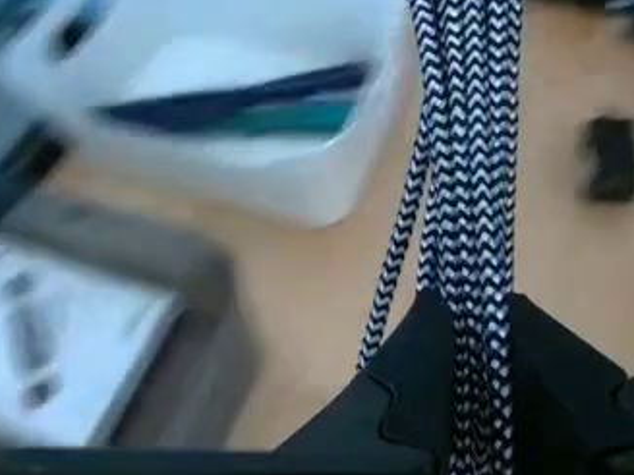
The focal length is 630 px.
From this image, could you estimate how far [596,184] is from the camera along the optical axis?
1.079ft

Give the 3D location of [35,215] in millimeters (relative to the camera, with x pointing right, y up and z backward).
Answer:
(-155, 13, -368)

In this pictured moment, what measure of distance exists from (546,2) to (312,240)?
0.250m

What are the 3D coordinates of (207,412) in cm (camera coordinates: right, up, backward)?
(-5.1, -8.3, -31.0)

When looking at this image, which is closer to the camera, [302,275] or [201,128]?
[302,275]

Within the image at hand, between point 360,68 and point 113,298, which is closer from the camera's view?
point 113,298

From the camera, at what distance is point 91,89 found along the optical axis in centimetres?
40.4

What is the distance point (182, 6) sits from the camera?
0.431m

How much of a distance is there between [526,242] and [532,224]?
0.48 inches

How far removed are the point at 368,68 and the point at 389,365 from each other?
332 millimetres

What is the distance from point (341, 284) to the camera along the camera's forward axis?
13.46 inches

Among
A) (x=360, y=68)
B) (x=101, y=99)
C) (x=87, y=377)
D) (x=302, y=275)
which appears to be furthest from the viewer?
(x=101, y=99)

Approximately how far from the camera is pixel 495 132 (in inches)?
3.70

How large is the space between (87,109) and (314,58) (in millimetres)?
141

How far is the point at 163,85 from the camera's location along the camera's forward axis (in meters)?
0.435

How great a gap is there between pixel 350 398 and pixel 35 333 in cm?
29.7

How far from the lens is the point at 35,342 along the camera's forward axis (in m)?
0.326

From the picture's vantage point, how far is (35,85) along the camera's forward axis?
0.354 m

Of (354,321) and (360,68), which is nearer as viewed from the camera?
(354,321)

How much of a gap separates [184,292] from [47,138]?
0.149m

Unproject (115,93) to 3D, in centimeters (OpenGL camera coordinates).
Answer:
(-13.2, 9.5, -42.8)

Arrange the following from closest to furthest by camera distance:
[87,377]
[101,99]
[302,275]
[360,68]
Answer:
[87,377], [302,275], [360,68], [101,99]

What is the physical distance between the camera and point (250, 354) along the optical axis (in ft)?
1.069
